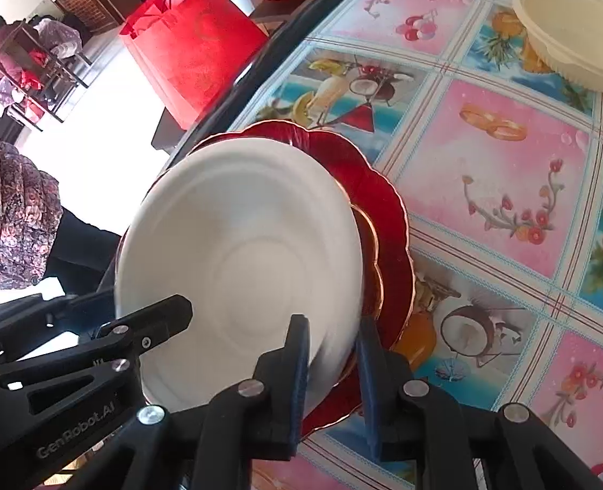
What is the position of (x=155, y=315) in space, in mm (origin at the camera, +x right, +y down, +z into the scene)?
(-65, 31, 134)

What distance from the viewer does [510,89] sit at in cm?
20.5

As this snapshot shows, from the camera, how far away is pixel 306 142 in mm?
199

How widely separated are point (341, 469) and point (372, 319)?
124mm

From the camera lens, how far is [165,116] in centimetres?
76.9

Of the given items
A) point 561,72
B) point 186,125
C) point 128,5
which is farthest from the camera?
point 128,5

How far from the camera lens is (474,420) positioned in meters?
0.064

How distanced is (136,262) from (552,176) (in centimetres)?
26.3

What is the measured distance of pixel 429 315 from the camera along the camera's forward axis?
0.596ft

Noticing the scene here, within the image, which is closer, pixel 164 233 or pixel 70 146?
pixel 164 233

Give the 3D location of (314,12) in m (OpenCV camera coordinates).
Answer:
(0.009, -0.265, 0.311)

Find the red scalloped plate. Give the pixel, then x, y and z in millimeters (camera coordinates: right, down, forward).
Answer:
[387,219], at (44, -13, 165)

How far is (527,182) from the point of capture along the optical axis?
182 mm

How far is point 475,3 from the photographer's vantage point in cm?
24.6

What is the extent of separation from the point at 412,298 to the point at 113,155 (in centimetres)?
191.9

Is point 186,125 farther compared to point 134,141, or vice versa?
point 134,141

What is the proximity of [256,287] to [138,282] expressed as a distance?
0.062 metres

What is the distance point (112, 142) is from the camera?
1670 millimetres
